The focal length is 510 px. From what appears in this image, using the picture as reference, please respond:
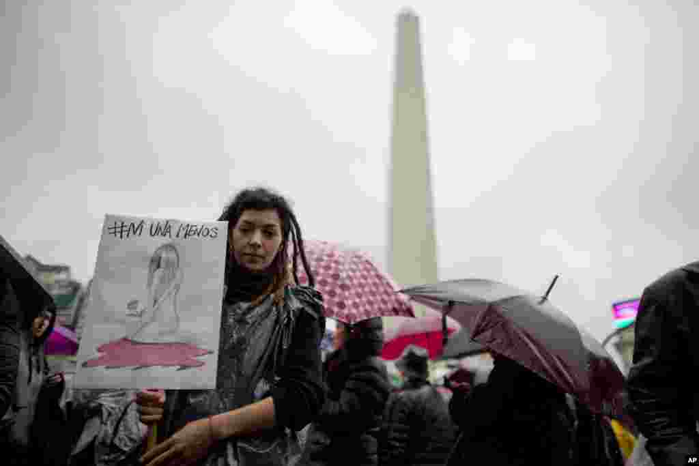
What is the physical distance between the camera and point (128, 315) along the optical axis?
4.60 ft

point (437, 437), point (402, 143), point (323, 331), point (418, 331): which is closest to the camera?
point (323, 331)

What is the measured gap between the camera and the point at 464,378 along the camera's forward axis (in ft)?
11.0

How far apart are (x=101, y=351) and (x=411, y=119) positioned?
84.7 feet

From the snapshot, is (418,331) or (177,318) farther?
(418,331)

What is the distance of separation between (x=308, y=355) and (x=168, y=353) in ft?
1.35

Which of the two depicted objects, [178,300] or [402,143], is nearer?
[178,300]

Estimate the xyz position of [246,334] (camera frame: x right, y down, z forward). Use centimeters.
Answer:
(-31, 31, 155)

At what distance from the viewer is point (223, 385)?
148 cm

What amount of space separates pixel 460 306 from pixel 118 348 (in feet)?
9.16

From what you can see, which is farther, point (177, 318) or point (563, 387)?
point (563, 387)

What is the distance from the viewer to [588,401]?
8.34 feet

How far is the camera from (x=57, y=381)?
2.35 m

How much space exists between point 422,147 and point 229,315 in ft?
82.4

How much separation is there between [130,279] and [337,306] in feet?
5.96

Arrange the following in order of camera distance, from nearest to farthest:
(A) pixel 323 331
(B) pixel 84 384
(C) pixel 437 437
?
(B) pixel 84 384 < (A) pixel 323 331 < (C) pixel 437 437

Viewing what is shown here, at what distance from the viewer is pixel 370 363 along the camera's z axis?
301 centimetres

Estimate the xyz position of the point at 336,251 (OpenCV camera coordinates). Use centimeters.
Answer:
(-9, 14, 376)

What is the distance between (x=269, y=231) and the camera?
70.2 inches

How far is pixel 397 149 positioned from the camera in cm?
2573

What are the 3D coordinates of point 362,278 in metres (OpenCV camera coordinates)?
(0.10, 0.32, 3.65)

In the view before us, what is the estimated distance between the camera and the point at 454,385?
3.02 m

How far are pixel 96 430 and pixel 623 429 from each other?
4.13m
